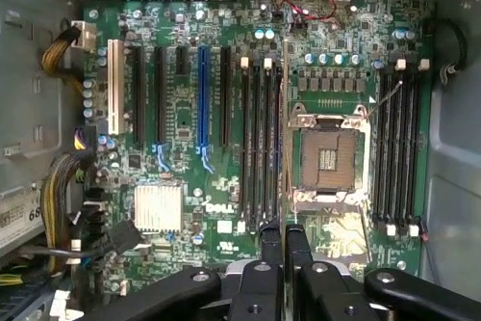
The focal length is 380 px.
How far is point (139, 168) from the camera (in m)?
0.36
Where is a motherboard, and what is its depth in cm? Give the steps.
Location: (241, 115)
Edges: (98, 145), (428, 122)
Apparent span = sqrt((428 - 98)^2 + (145 - 122)^2) = 331 px
True span ≈ 30.6 cm
Depth = focal length * true span / apparent span = 380 * 30.6 / 331 = 35.1 cm
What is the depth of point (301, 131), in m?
0.35
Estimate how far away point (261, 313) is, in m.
0.08
